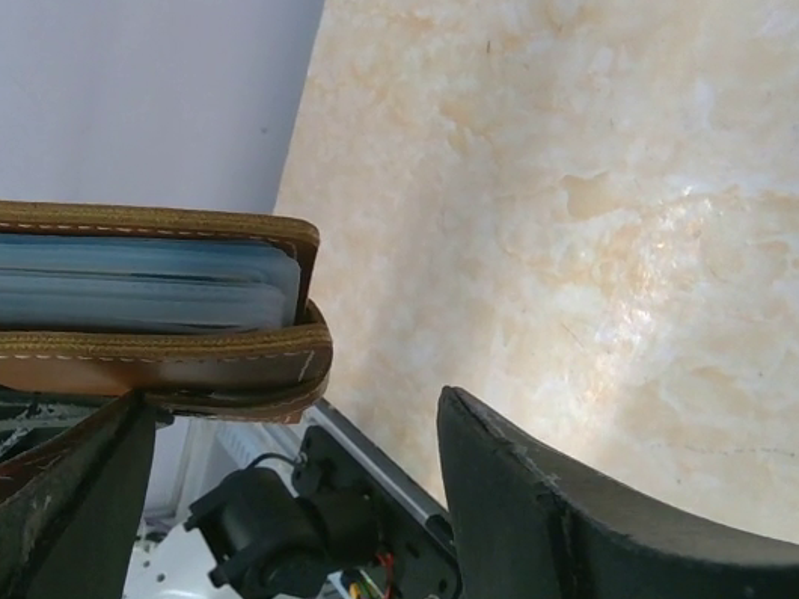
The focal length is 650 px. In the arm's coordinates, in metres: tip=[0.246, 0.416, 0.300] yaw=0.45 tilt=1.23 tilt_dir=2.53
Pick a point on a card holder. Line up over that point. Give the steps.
Card holder: pixel (229, 371)
Going straight down, the gripper lands at: (763, 388)
Offset right in the image ~ 0.026 m (measured parallel to the ground, though from here the point appears left of the landing spot)
Offset up in the image ~ 0.006 m
Image right, in the arm's axes = (cos(yaw), sin(yaw)) = (cos(0.45), sin(0.45)) = (0.900, 0.435)
Image up, in the arm's axes = (-sin(yaw), cos(yaw)) = (-0.435, 0.900)
Move = offset right * image right + offset up * image up = 0.026 * (0.900, 0.435) + 0.006 * (-0.435, 0.900) = (0.021, 0.017) m
Target = tip + move = (0.246, 0.416) + (0.021, 0.017) = (0.267, 0.433) m
Length of the move = sqrt(0.021**2 + 0.017**2) = 0.027 m
Lined up before the move (within 0.02 m)? 0.027 >= 0.02, so no
